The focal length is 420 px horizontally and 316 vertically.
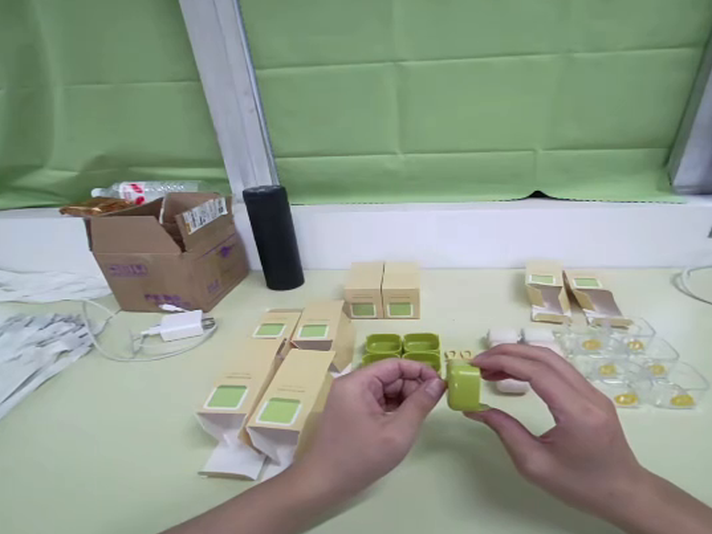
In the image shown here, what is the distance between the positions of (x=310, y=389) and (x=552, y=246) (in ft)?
1.763

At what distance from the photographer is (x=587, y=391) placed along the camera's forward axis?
27.7cm

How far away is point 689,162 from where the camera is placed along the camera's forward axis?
0.671m

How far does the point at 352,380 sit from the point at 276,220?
424mm

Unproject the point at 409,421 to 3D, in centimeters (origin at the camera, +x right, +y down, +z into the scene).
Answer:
(3.7, 14.0, 29.7)

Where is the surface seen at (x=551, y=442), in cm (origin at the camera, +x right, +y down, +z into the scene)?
(12.7, 15.0, 27.7)

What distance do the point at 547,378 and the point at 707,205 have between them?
0.632 meters

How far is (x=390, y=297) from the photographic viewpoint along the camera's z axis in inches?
22.96

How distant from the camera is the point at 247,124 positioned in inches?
27.82

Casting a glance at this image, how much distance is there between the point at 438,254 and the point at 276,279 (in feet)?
0.968

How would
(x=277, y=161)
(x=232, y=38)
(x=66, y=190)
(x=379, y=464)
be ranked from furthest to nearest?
1. (x=66, y=190)
2. (x=277, y=161)
3. (x=232, y=38)
4. (x=379, y=464)

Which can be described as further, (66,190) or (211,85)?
(66,190)

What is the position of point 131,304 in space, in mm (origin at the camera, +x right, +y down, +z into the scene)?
(-349, 76, 682)

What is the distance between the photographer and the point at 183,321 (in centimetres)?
60.4

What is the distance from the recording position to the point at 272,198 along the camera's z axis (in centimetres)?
64.2

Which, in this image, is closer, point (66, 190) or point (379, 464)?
point (379, 464)

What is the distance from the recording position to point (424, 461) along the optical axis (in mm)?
372

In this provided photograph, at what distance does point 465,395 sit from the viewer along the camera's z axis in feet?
1.010

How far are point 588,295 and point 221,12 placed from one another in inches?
30.02

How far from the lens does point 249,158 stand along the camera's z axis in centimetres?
74.4

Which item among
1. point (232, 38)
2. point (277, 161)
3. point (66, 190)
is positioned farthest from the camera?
point (66, 190)

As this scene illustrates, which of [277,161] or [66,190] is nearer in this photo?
[277,161]

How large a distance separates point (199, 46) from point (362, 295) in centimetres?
56.4
